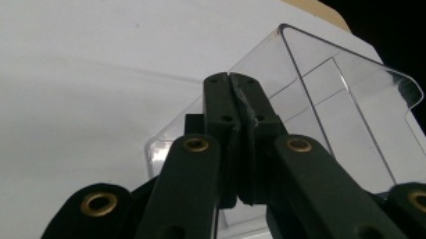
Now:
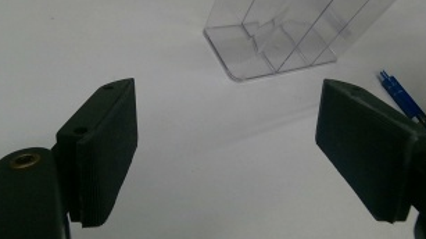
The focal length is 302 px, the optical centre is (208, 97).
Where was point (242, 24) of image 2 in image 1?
hidden
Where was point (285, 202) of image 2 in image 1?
out of view
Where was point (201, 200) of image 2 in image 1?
out of view
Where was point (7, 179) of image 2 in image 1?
on the gripper
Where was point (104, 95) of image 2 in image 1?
on the gripper
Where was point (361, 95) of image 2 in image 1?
on the gripper
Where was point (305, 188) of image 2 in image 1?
out of view
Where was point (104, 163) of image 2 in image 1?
on the gripper
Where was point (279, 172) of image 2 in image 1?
out of view
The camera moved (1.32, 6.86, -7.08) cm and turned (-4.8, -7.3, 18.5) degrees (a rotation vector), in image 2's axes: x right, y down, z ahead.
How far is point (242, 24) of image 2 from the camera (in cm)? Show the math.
Match in image 1: hidden, so can't triangulate
Depth by eye ~ 20.9 cm
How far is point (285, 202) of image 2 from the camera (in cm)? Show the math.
Match in image 1: out of view, so can't triangulate
Depth by eye ~ 18.5 cm
